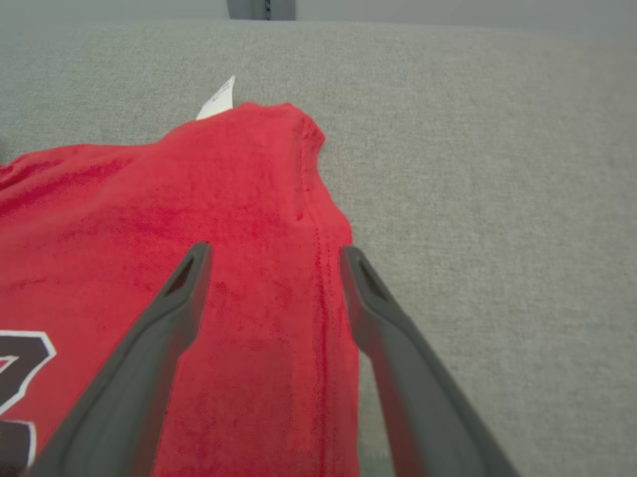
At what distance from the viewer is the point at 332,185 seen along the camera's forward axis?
0.187 m

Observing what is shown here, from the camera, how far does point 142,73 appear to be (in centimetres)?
22.2

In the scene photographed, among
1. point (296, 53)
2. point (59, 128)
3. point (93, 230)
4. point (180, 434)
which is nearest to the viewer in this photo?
point (180, 434)

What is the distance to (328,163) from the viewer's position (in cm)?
19.3

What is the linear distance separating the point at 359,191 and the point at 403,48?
0.140 metres

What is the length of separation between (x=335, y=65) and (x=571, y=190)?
0.168 m

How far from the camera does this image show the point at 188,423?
12.7cm

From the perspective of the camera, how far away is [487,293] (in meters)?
0.169

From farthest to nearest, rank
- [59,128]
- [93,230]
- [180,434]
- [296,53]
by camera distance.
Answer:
1. [296,53]
2. [59,128]
3. [93,230]
4. [180,434]

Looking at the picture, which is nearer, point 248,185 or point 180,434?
point 180,434

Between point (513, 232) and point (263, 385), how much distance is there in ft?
0.495

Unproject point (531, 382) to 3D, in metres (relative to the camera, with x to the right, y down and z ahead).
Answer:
(0.096, 0.065, 0.155)

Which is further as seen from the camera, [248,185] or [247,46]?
[247,46]

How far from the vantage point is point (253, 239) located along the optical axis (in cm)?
16.4

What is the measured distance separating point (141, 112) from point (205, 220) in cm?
10.4

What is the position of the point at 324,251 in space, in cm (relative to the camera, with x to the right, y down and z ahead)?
(0.3, 0.6, 16.3)

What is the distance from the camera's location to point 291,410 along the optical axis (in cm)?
13.2

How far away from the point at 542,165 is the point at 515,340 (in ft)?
0.355

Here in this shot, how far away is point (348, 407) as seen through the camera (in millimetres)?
136

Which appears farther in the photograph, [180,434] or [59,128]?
[59,128]

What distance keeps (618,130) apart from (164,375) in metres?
0.293

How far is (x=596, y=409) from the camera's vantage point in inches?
6.05

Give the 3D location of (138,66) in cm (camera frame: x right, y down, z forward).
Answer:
(-13.6, -13.1, 22.6)
